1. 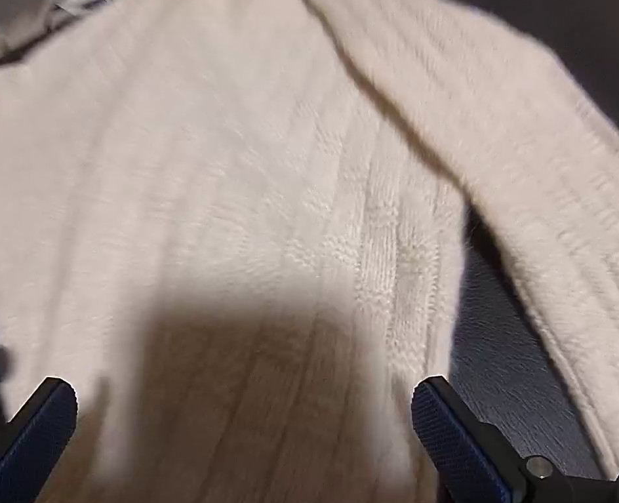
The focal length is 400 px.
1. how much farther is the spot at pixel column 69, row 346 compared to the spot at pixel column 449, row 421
~8.5 cm.
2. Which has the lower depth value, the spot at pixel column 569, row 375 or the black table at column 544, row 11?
The spot at pixel column 569, row 375.
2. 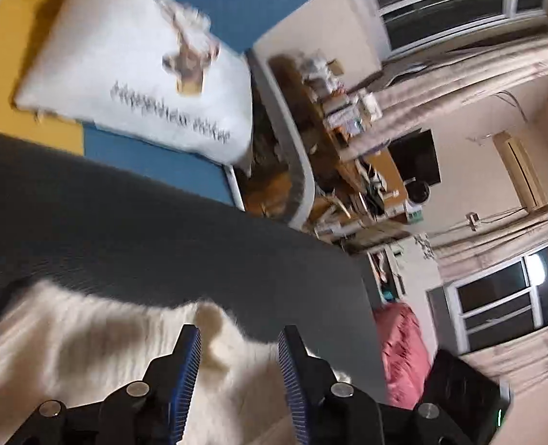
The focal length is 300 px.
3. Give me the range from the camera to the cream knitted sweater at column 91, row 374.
~9.8 cm.
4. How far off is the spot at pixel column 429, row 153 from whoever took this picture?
~221.9 cm.
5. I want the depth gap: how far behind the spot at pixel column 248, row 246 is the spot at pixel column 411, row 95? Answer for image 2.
~106.1 cm.
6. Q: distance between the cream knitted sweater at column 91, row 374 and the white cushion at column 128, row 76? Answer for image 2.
~42.0 cm.
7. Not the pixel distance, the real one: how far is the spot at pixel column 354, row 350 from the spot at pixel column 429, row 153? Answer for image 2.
~228.0 cm.
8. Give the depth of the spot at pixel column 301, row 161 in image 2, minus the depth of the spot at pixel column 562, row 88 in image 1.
39.2 cm.
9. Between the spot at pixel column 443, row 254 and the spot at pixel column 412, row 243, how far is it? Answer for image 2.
~36.3 cm.
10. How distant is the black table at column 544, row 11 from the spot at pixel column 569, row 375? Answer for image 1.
~32.2 cm.
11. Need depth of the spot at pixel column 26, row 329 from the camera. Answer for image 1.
~18.7 cm.
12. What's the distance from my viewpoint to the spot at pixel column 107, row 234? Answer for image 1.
~21.3 cm.
